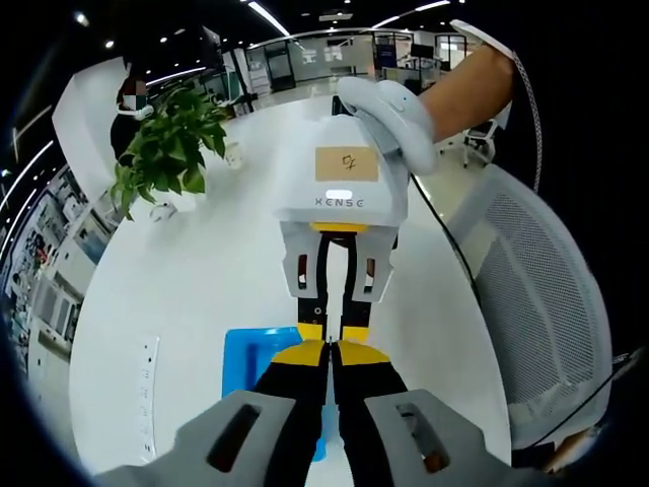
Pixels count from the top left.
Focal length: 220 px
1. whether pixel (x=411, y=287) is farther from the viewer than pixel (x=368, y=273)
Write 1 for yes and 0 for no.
1
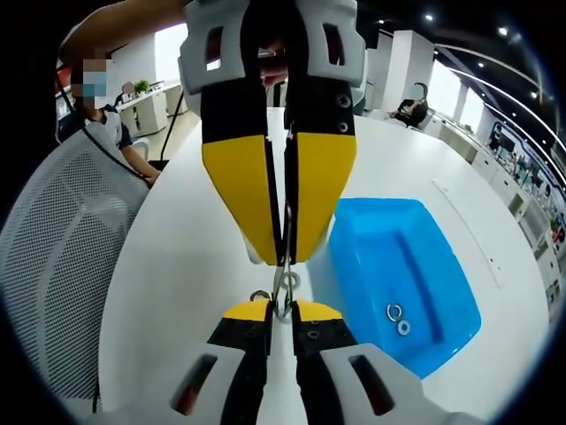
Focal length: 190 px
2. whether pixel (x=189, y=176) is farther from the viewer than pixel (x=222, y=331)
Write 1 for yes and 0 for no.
1
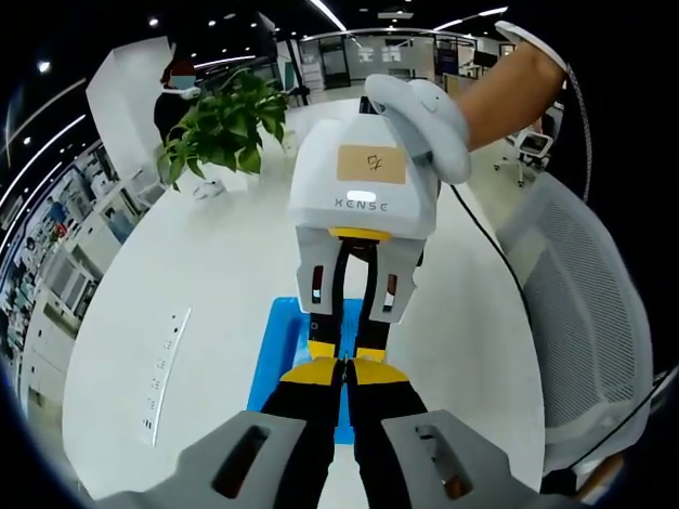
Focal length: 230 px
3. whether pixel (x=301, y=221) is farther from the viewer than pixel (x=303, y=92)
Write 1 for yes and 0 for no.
0
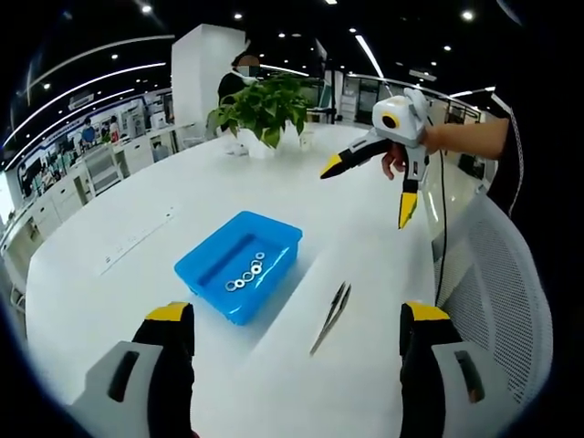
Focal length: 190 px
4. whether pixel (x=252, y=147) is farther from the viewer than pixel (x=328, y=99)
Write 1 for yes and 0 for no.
0
